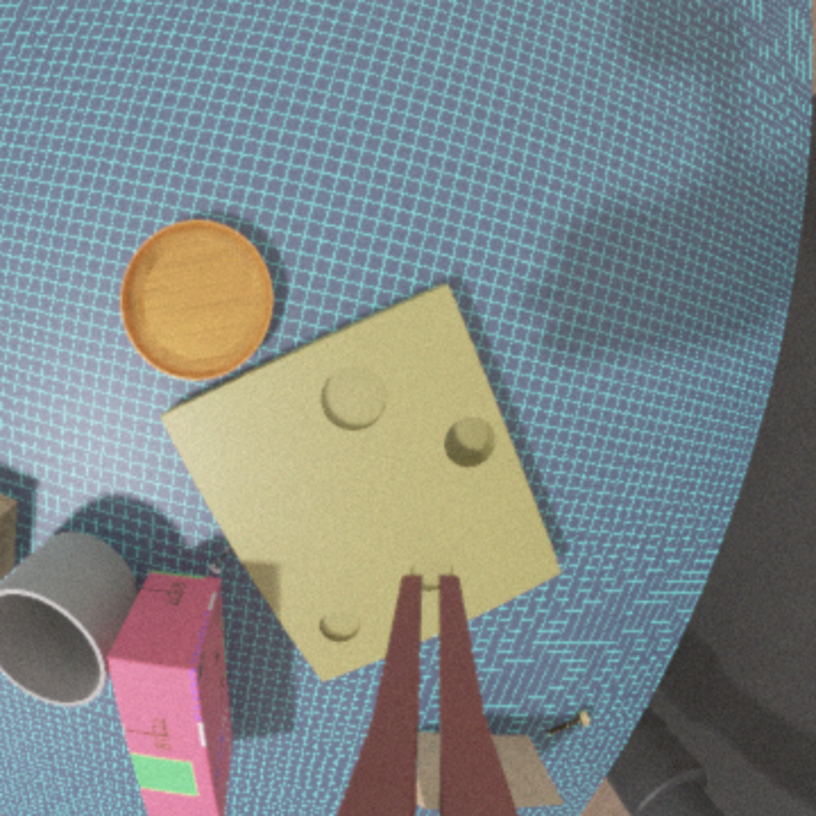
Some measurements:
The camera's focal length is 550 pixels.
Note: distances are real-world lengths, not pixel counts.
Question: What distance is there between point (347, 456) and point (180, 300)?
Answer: 4.7 in.

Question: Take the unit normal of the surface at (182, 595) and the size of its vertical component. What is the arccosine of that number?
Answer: 90 deg.

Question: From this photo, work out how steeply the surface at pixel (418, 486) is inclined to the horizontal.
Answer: 0 deg.

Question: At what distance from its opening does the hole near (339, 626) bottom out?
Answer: 0.2 in.

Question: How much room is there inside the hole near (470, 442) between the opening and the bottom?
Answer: 0.6 in.

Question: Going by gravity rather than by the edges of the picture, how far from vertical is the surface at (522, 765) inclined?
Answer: 0 deg.

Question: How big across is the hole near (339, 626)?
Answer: 0.9 in.

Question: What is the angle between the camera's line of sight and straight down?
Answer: 16 deg.

